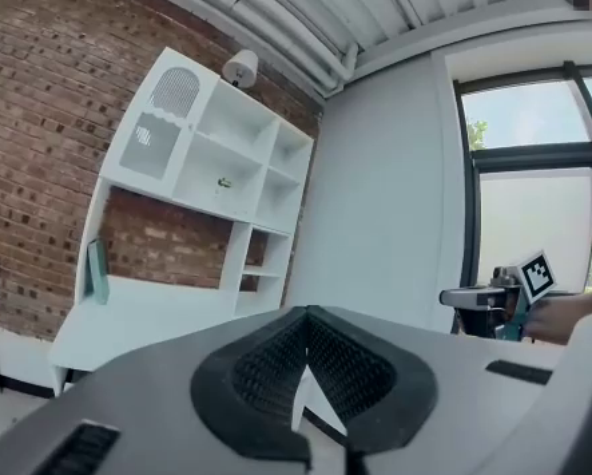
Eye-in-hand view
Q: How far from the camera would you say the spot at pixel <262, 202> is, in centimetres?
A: It's 133.8 centimetres away.
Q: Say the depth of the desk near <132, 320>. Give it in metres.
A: 0.664 metres.
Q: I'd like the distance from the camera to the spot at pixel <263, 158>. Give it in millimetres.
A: It's roughly 1062 millimetres from the lens.
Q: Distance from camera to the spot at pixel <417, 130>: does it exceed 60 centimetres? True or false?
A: true
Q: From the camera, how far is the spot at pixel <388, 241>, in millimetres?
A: 1123 millimetres or so.
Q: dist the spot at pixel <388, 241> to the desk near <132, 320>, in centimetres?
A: About 130.0 centimetres, straight-line.
